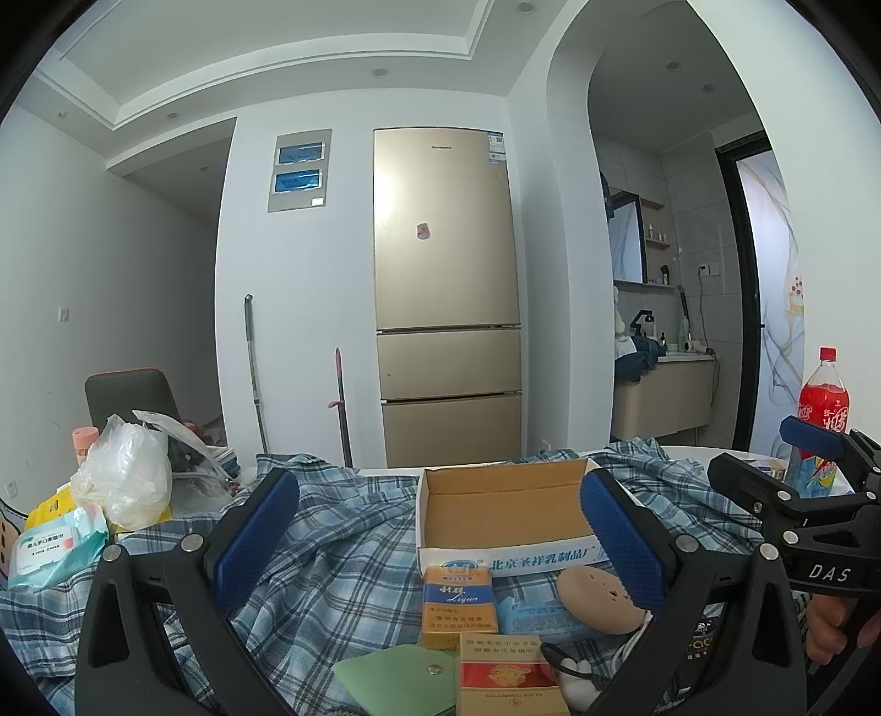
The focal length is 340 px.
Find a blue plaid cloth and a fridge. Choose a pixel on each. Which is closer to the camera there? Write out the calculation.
Blue plaid cloth: pixel (337, 592), depth ≈ 25.0 cm
Fridge: pixel (447, 307), depth ≈ 118.7 cm
Depths: 25.0 < 118.7
Closer to the camera: blue plaid cloth
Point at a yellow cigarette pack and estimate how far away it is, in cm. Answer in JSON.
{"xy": [457, 595], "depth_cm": 22.3}
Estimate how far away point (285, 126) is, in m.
1.441
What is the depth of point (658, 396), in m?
1.413
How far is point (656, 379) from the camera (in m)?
1.390
